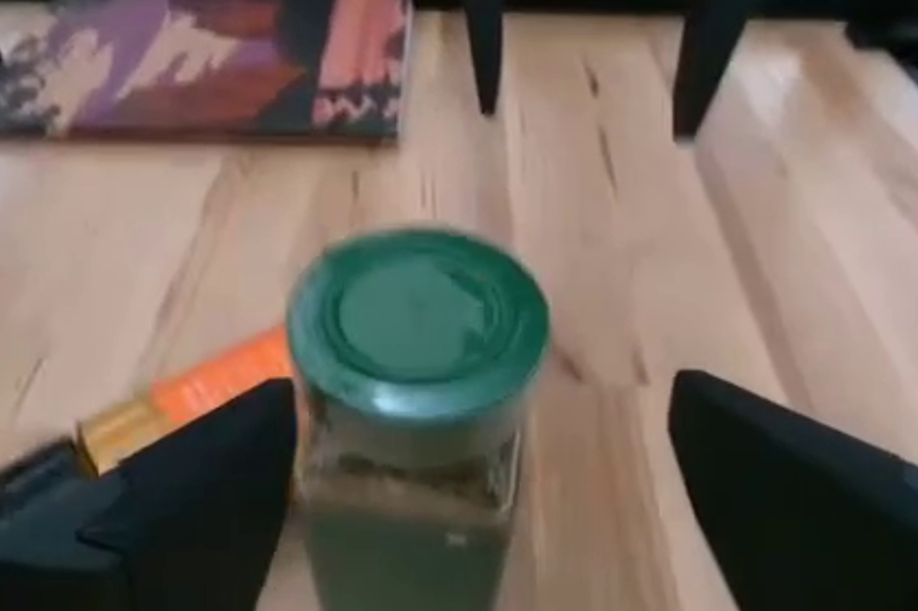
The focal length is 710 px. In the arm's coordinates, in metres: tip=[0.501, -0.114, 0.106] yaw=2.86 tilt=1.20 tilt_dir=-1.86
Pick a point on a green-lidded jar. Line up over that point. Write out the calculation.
Green-lidded jar: pixel (417, 314)
Spot straight below the gripper: (483, 424)
Gap right in the picture ≈ -0.011 m
Gap up in the picture ≈ 0.016 m
Picture right, in the arm's axes = (cos(yaw), sin(yaw)) = (cos(2.86), sin(2.86)) = (-0.961, 0.278)
Picture up, in the arm's axes = (-sin(yaw), cos(yaw)) = (-0.278, -0.961)
Move = gap right × picture right + gap up × picture up = -0.011 × (-0.961, 0.278) + 0.016 × (-0.278, -0.961) = (0.006, -0.018) m
Goal = tip + move = (0.501, -0.114) + (0.006, -0.018) = (0.507, -0.132) m
Length of the move = √(0.006² + (-0.018)²) = 0.019 m
Already lined up (within 0.02 m)? 0.019 < 0.02, so yes
